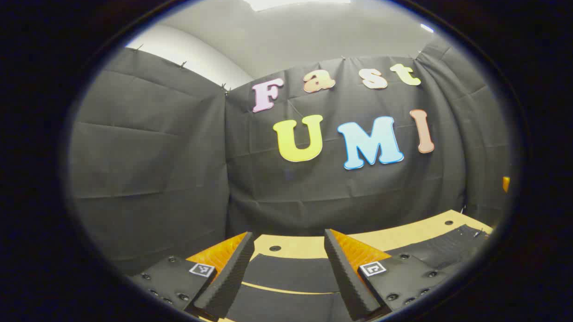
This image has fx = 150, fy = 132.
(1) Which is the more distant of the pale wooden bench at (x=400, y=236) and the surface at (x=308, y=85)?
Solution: The surface at (x=308, y=85) is further.
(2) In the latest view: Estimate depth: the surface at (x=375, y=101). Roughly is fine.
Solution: Estimated at 72 cm.
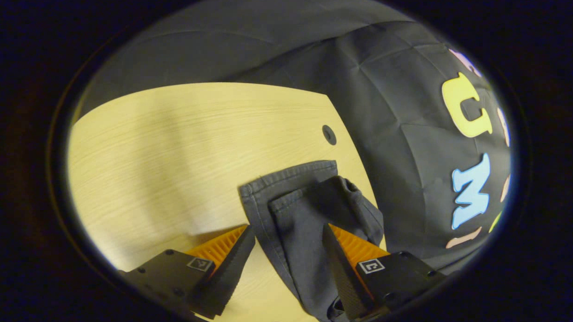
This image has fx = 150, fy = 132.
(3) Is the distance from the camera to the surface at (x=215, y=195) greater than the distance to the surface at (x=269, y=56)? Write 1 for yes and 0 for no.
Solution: 0
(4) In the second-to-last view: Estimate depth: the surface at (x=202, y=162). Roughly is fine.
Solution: Close to 109 cm.
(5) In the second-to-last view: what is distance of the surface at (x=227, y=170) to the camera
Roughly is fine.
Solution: About 126 cm from the camera.
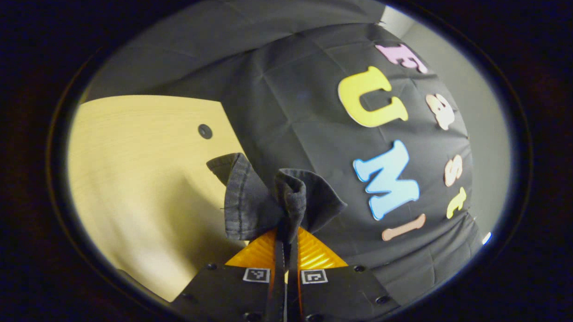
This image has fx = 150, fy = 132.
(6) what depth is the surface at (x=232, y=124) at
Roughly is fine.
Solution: About 79 cm.
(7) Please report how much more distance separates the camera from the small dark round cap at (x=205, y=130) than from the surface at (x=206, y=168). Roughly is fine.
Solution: My estimate is 6 cm.
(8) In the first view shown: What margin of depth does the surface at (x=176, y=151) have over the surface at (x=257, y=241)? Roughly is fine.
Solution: About 17 cm further away.
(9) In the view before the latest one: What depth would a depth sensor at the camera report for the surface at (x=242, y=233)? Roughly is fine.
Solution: Estimated at 12 cm.
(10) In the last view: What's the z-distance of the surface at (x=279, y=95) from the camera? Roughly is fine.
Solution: I'd estimate 71 cm.
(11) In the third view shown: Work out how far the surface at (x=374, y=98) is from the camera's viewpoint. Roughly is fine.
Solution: Somewhere near 54 cm.
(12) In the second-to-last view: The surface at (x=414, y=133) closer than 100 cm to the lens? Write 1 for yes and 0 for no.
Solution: 1
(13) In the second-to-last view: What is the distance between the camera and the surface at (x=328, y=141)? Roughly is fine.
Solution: I'd estimate 37 cm.
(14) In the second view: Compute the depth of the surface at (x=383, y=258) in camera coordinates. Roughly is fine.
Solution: Approximately 6 cm.
